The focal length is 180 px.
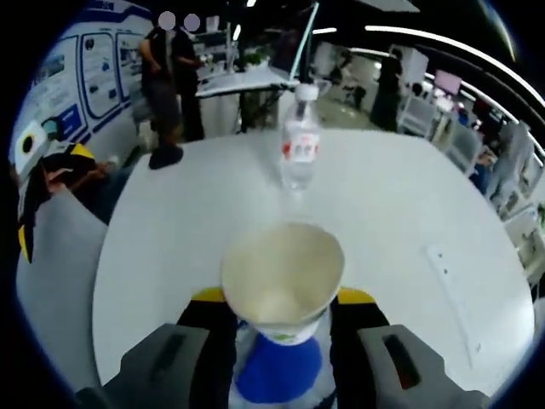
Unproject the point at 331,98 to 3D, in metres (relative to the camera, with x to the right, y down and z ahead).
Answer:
(1.209, -2.631, 3.689)

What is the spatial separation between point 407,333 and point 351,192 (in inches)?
11.82

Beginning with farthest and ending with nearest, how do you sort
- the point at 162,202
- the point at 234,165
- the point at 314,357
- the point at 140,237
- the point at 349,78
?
the point at 349,78
the point at 234,165
the point at 162,202
the point at 140,237
the point at 314,357

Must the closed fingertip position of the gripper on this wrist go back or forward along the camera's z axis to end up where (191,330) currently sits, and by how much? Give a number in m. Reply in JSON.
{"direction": "back", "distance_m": 0.075}

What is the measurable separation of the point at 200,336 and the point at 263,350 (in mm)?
133

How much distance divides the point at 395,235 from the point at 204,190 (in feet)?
1.143

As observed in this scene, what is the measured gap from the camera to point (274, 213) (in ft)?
0.926

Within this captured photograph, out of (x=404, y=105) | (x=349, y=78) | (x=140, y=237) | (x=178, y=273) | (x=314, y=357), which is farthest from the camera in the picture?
(x=349, y=78)

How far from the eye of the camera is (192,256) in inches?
8.69

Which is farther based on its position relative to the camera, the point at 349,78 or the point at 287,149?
the point at 349,78

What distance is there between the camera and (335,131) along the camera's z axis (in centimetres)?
52.0

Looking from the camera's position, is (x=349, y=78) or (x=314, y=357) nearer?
(x=314, y=357)

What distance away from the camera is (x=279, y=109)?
166.5 cm

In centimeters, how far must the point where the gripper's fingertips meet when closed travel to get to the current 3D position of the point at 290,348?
9.0

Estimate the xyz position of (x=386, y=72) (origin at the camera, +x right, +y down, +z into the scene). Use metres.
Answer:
(1.827, -2.360, 2.083)

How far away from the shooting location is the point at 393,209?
0.302 meters

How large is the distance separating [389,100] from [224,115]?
2838 millimetres

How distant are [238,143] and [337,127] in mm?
2525

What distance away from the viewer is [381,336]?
0.048m

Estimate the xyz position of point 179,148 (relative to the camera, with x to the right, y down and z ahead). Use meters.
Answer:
(-0.256, -0.145, 0.380)

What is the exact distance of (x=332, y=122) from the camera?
2635 millimetres

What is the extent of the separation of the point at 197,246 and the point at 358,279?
22.6 centimetres

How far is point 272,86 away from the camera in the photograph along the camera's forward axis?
372mm

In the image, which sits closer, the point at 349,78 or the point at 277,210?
the point at 277,210

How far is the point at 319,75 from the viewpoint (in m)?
3.525

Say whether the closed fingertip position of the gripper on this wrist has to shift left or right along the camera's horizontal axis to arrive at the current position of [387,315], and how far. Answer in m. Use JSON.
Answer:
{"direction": "right", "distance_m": 0.125}

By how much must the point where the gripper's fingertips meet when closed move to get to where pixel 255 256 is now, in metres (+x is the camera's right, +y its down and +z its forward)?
(-0.027, -0.025, -0.024)
